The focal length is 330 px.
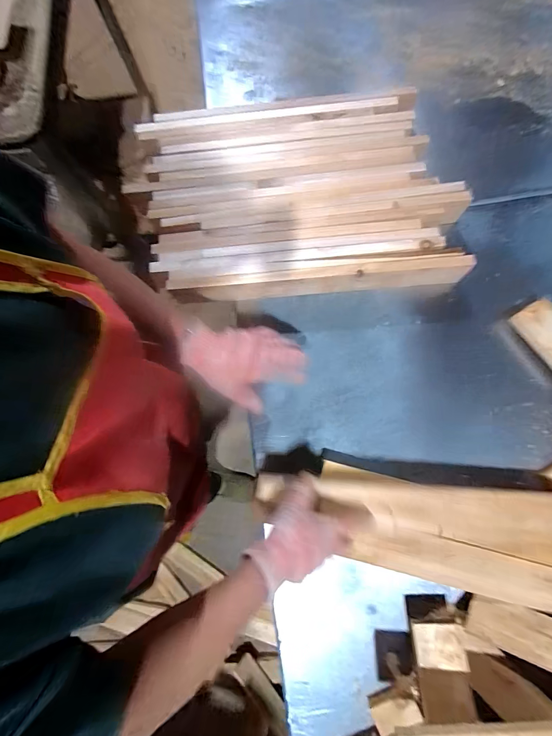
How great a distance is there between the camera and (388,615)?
54.9 centimetres

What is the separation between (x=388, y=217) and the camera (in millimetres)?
592

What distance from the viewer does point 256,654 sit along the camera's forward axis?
4.050 ft

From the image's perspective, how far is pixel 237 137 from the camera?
25.67 inches

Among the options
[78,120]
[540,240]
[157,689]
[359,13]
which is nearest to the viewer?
[157,689]

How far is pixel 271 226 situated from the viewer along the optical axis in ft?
1.987

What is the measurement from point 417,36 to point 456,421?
34.36 inches

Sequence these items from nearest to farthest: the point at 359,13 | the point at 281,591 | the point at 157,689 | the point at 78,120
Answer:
the point at 157,689, the point at 281,591, the point at 359,13, the point at 78,120

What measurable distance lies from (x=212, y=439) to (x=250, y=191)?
38.31 inches

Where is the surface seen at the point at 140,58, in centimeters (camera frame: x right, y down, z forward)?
(-76.4, -174.3, 186.8)

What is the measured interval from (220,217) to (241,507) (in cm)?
108.2

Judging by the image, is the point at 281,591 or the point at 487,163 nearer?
the point at 281,591

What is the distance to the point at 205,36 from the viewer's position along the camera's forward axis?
2.680 ft

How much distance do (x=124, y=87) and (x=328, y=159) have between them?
6.272ft

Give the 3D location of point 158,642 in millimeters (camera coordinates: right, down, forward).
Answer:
(-120, 280, 338)

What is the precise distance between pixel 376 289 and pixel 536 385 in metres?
0.334

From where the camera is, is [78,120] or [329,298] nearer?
[329,298]

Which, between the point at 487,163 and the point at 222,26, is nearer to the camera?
the point at 487,163

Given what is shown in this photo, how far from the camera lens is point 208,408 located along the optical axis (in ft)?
3.408

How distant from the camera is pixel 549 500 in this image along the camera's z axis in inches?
19.58

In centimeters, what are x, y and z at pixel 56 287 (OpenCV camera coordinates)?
(-16.9, -6.2, 25.5)

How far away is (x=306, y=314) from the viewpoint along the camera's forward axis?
63.7cm

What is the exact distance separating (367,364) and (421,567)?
33.9cm
